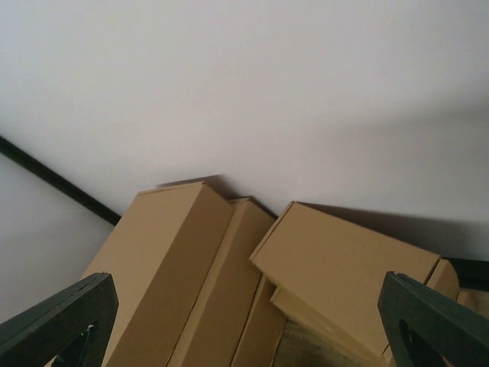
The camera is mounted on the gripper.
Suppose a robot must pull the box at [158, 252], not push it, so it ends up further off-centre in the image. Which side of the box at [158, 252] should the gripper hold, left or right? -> left
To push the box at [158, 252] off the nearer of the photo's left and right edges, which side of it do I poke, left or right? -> right
